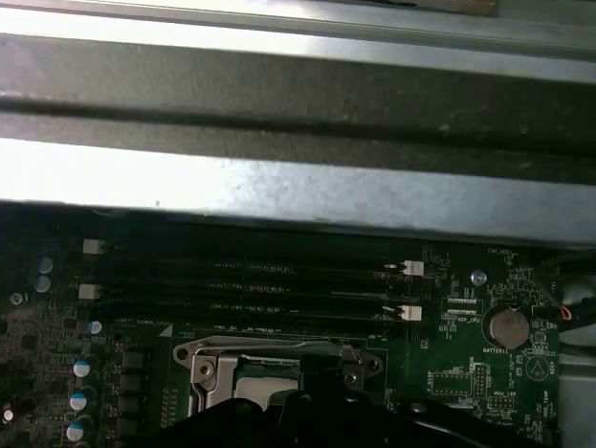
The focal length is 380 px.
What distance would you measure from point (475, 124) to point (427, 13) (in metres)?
0.226

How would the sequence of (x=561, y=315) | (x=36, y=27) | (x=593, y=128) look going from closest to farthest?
(x=593, y=128) < (x=561, y=315) < (x=36, y=27)

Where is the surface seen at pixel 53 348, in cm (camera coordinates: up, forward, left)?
(-6.1, 18.1, 11.9)

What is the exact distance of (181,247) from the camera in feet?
0.615

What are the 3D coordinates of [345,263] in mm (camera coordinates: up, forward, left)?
(-20, 189, -24)

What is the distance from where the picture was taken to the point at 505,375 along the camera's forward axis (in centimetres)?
19.0

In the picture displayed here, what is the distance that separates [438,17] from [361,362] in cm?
20.4

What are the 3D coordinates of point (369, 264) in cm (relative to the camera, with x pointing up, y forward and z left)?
(-2.0, 18.9, -3.6)

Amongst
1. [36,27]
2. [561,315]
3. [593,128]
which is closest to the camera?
[593,128]

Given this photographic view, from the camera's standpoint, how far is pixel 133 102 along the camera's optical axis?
0.041 meters

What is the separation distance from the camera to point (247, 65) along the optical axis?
0.042m

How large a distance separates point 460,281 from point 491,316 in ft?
0.075

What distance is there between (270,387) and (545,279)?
0.150 m

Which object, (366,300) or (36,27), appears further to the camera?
(36,27)

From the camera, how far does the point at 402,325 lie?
0.187m

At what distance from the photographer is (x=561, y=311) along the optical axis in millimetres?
176

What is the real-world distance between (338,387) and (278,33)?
19.5cm

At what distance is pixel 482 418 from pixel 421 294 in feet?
0.228

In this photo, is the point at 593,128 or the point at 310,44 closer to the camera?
the point at 593,128

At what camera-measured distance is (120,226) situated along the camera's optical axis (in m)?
0.184

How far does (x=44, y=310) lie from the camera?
18.2cm

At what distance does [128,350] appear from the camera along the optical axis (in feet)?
0.583

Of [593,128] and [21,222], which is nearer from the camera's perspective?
[593,128]
